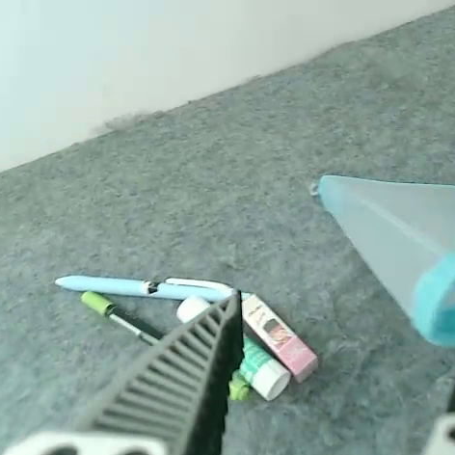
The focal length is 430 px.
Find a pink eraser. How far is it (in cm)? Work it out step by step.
Location: (297, 356)
Edges: (246, 299), (311, 373)
Apparent span = sqrt((311 - 246)**2 + (373 - 299)**2) = 98 px
Real span ~ 5.6 cm
Depth = focal length * real span / apparent span = 430 * 5.6 / 98 = 24.6 cm
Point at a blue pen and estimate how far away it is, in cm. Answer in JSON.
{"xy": [106, 285], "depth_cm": 29.2}
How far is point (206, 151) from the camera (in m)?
0.36
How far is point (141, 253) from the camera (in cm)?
31.1
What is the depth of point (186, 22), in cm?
43.9
